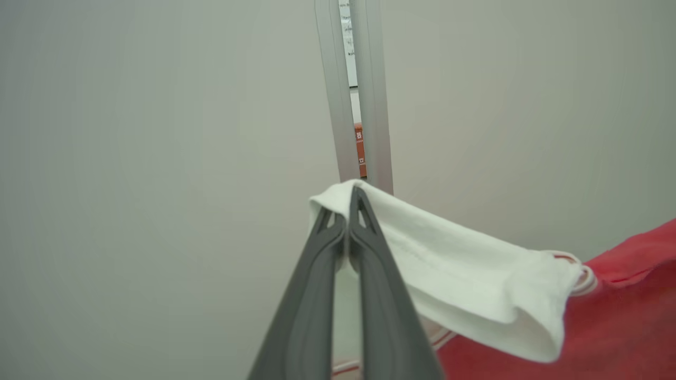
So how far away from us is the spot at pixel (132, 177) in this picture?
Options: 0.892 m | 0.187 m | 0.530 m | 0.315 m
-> 0.315 m
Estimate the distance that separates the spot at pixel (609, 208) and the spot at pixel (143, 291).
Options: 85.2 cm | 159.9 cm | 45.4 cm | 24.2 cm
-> 85.2 cm
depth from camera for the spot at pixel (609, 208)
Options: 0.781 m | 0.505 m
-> 0.505 m
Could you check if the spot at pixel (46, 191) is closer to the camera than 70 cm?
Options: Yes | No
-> Yes
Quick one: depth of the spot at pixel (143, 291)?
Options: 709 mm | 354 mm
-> 354 mm
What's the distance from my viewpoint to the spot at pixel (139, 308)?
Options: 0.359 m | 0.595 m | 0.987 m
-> 0.359 m
